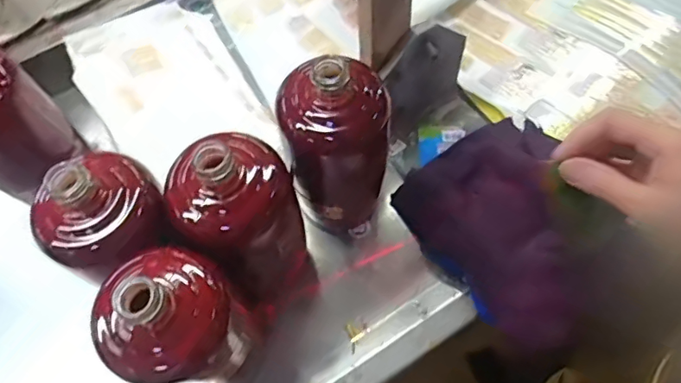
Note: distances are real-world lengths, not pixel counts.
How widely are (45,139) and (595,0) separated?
58.8 centimetres

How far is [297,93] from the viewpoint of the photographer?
0.354 metres

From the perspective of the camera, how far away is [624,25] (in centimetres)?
57.5

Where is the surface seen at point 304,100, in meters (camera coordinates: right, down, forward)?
(-0.024, -0.062, 0.350)

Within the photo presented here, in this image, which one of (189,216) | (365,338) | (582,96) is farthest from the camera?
(582,96)

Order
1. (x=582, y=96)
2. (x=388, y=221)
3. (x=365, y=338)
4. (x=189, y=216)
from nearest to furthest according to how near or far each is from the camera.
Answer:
(x=189, y=216), (x=365, y=338), (x=388, y=221), (x=582, y=96)

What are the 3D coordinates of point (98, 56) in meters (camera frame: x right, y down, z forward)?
(-0.255, -0.142, 0.545)

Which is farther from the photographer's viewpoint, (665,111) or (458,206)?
(665,111)

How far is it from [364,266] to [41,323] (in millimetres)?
381

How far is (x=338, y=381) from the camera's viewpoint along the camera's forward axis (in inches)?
16.84

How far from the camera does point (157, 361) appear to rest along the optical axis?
29.7cm

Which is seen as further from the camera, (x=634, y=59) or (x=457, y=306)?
(x=634, y=59)

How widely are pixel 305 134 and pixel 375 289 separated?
7.23 inches

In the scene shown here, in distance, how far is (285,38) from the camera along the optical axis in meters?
0.575

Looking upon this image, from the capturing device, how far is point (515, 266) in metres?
0.421

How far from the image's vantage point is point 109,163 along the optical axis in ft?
1.109

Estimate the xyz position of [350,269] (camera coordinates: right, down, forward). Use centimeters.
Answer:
(0.9, 7.2, 47.4)

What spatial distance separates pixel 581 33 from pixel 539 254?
280 mm

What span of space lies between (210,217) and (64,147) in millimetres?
216

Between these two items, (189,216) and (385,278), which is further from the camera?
(385,278)

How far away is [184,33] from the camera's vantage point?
0.581m

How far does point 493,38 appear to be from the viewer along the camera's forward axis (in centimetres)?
57.3

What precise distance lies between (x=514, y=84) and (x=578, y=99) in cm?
6.7
